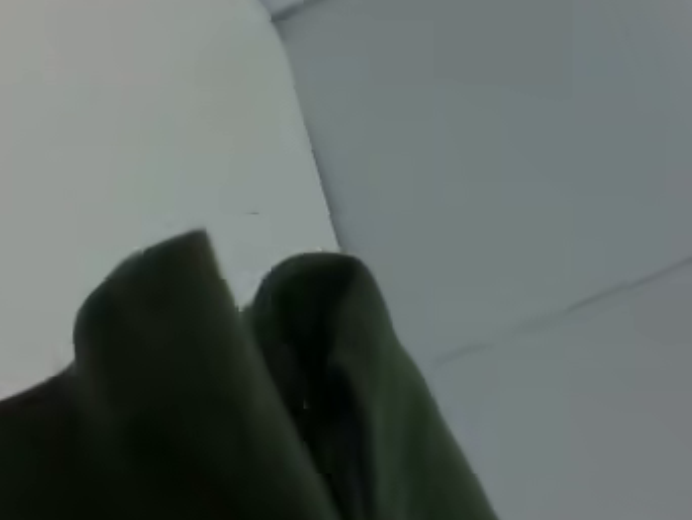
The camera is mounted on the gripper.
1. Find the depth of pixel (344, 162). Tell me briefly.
The distance from the camera to pixel (344, 162) is 104.9 cm.
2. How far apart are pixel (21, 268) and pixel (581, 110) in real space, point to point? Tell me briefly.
The distance separating pixel (21, 268) and pixel (581, 110) is roughly 60.4 cm.
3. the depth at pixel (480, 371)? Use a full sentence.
The distance from the camera to pixel (480, 371) comes out to 91.4 cm.
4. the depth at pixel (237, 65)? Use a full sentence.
Relative to the camera, pixel (237, 65) sits at a depth of 94.7 cm.
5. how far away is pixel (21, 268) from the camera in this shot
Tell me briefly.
In camera coordinates, pixel (21, 268) has a depth of 46.7 cm.
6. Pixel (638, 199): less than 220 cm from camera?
Yes.
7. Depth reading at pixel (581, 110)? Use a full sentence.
In this image, the depth of pixel (581, 110) is roughly 97.4 cm.
